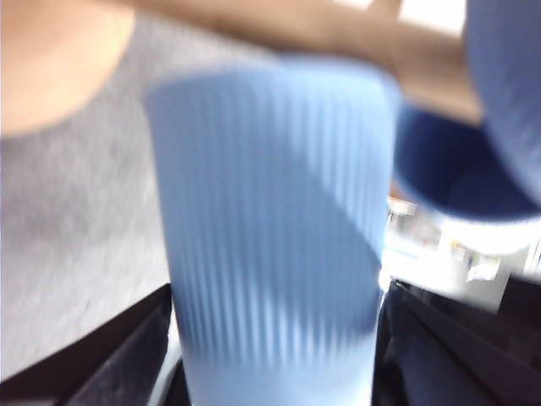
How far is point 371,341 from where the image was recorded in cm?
11.3

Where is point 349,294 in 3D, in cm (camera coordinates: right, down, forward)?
(1.7, 2.4, 9.8)

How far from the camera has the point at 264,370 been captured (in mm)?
96

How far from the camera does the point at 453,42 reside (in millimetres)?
100

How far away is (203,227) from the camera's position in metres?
0.090

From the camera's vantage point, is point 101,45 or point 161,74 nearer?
point 101,45

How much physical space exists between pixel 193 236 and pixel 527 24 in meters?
0.080

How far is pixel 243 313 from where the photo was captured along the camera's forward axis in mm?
92

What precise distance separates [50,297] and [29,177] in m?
0.091

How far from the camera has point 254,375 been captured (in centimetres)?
9.7

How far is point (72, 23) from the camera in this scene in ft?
0.562

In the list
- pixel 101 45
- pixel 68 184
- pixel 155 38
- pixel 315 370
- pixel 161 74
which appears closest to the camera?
pixel 315 370

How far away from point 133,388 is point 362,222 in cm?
6.9

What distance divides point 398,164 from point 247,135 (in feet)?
0.312

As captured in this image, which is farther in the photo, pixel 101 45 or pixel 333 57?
pixel 101 45

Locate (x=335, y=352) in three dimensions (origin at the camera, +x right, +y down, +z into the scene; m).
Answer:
(0.014, 0.039, 0.100)

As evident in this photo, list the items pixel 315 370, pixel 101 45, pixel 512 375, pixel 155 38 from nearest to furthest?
pixel 512 375
pixel 315 370
pixel 101 45
pixel 155 38

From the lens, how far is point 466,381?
79 mm

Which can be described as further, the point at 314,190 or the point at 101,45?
the point at 101,45

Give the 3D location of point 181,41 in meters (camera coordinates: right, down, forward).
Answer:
(-0.076, -0.123, 0.294)

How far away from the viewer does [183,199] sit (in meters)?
0.091
